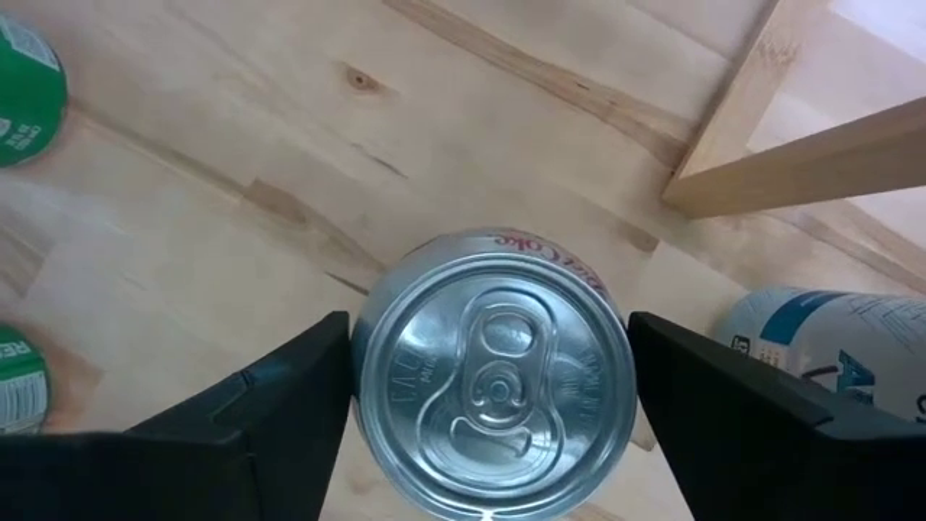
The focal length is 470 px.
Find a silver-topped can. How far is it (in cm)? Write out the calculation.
Location: (497, 385)
Edge pixels: (358, 384), (633, 366)
Apparent size = √((633 - 358)² + (384 - 366)²) = 276 px
Real size ≈ 5.6 cm
Depth = focal length × real size / apparent size = 470 × 5.6 / 276 = 9.5 cm
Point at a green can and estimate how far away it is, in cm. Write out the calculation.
Location: (34, 81)
Edge pixels: (34, 31), (34, 155)
Apparent size = 155 - 31 = 124 px
Real size ≈ 5.1 cm
Depth = focal length × real size / apparent size = 470 × 5.1 / 124 = 19.3 cm
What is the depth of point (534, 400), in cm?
9.5
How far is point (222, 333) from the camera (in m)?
0.20
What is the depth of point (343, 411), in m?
0.09
